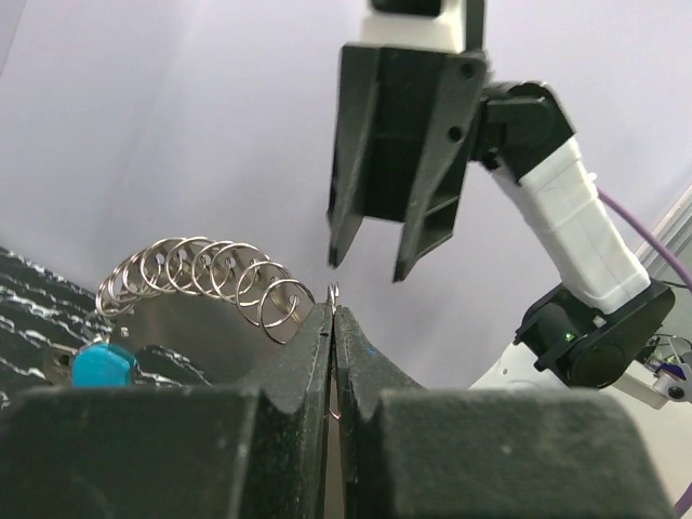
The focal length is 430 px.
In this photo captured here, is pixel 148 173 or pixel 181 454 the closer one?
pixel 181 454

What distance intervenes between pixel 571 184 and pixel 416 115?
0.182 m

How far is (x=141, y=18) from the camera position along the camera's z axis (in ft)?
1.977

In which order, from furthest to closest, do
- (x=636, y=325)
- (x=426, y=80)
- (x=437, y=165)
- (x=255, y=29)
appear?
(x=255, y=29) → (x=636, y=325) → (x=426, y=80) → (x=437, y=165)

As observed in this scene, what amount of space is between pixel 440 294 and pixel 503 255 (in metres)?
0.122

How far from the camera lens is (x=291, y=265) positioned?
0.711m

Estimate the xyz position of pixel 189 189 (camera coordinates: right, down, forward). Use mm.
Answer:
(-236, -117, 673)

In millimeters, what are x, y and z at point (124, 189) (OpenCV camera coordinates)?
(-343, -118, 676)

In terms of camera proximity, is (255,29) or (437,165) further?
(255,29)

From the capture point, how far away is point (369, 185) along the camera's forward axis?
0.869 ft

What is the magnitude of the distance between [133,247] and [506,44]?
66.1 centimetres

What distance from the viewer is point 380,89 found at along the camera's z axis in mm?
235

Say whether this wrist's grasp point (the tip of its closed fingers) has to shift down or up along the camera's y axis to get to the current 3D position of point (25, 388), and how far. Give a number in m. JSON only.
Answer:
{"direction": "down", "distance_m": 0.128}

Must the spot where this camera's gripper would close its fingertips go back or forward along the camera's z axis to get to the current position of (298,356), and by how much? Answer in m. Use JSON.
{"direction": "back", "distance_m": 0.055}

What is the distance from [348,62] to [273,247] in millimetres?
493

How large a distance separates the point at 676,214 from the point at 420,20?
661 millimetres

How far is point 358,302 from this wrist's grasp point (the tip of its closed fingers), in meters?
0.589

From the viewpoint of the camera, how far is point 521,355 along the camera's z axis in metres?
0.446

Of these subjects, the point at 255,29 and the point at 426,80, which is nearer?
the point at 426,80

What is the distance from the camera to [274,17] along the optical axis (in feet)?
1.955

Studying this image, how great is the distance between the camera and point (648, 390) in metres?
0.774

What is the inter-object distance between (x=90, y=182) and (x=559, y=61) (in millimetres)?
746

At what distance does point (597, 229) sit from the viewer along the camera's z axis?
368 mm

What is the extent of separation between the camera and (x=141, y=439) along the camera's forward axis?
0.101ft

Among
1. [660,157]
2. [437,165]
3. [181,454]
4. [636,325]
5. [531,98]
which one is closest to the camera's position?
[181,454]

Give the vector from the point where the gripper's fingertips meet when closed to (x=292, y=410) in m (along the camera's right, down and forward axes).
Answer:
(-0.003, -0.003, -0.107)

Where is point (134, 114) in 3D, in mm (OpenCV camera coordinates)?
(-311, -227, 641)
